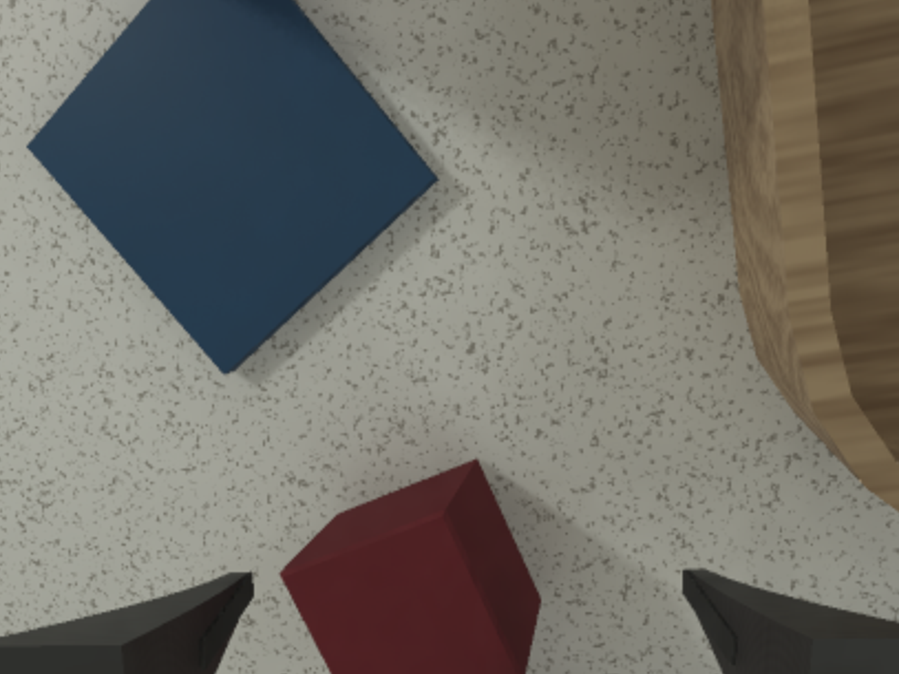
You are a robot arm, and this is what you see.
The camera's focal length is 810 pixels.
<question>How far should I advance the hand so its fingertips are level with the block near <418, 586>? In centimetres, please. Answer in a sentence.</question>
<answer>For the fingertips to be even with the block near <418, 586>, the arm must advance 3.2 cm.</answer>
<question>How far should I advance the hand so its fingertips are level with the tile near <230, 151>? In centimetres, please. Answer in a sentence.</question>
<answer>For the fingertips to be even with the tile near <230, 151>, the arm must advance 7.7 cm.</answer>
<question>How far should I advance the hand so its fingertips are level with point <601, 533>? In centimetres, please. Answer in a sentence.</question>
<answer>For the fingertips to be even with point <601, 533>, the arm must advance 7.0 cm.</answer>
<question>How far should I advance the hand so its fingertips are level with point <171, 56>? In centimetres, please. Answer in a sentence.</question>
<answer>For the fingertips to be even with point <171, 56>, the arm must advance 7.8 cm.</answer>
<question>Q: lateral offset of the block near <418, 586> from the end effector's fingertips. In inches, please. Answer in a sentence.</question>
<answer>For the fingers to line up with the block near <418, 586>, the hand should shift 0.5 in left.</answer>
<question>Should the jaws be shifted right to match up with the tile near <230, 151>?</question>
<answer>No</answer>
